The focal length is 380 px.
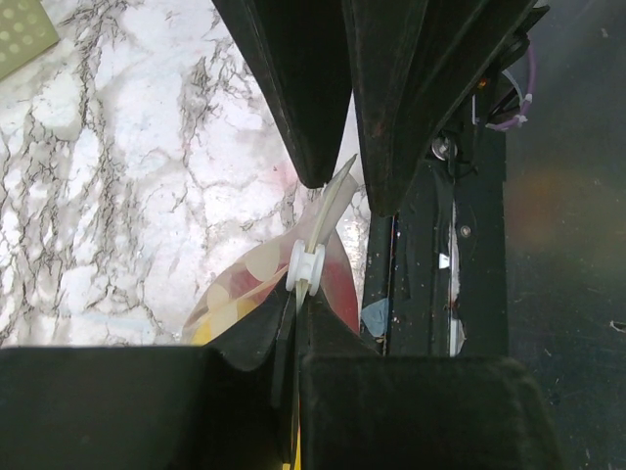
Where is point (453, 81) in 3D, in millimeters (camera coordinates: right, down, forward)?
(36, -42, 101)

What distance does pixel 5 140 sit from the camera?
36.3 centimetres

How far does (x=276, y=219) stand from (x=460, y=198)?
0.673 feet

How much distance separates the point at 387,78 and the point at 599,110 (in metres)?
0.56

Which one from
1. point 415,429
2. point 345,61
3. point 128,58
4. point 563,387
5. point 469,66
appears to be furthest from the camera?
point 128,58

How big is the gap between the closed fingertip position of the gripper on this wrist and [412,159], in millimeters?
67

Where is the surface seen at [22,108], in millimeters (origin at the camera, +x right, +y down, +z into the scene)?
(-290, -130, 375)

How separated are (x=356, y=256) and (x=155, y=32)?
33.3 cm

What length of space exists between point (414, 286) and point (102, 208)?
0.31m

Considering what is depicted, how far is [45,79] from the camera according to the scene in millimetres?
387

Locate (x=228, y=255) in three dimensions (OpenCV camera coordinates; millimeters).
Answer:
(-83, 15, 367)

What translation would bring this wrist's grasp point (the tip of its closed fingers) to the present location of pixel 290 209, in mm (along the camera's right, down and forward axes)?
(-19, -50, 241)

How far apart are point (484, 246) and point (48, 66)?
0.50 m

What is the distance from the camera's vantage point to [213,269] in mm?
360

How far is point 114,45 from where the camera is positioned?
1.348ft

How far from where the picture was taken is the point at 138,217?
1.192 feet

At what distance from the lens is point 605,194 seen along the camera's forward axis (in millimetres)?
457

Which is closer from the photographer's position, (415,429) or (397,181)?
(415,429)

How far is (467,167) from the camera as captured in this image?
43.4cm

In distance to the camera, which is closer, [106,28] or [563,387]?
[563,387]

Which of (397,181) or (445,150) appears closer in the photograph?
(397,181)

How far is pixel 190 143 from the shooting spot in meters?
0.39

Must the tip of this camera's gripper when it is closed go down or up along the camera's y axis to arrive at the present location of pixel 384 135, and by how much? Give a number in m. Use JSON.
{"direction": "up", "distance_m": 0.044}

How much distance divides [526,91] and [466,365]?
1.817 ft

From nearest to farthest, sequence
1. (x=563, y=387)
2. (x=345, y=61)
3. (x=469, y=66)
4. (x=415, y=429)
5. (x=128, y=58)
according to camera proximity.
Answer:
(x=415, y=429), (x=469, y=66), (x=345, y=61), (x=563, y=387), (x=128, y=58)

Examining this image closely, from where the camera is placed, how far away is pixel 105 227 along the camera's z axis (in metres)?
0.36

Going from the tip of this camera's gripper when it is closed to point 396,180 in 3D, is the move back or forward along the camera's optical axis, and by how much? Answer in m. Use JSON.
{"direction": "back", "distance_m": 0.040}
